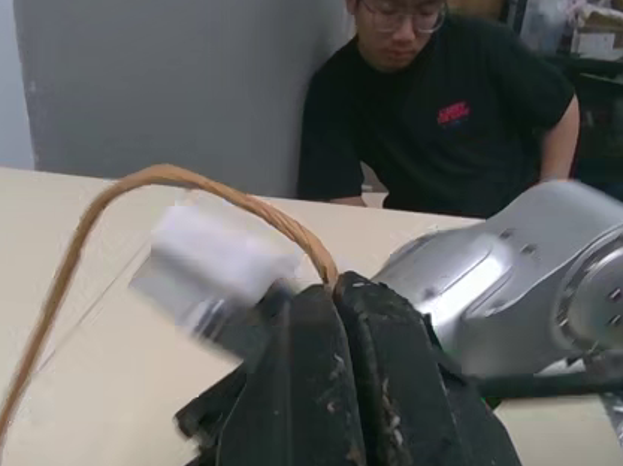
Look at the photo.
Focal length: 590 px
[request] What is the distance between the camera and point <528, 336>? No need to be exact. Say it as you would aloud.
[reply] Eight inches.
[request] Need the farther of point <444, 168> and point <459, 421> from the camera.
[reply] Point <444, 168>.
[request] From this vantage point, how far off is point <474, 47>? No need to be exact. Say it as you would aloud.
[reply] Forty inches.
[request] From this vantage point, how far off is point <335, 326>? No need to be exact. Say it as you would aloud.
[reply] Three inches.
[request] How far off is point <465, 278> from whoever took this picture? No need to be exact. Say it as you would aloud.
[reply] Eight inches.
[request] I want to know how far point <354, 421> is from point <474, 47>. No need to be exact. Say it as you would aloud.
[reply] Forty-one inches.
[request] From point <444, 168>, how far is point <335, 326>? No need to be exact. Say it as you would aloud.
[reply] Forty inches.
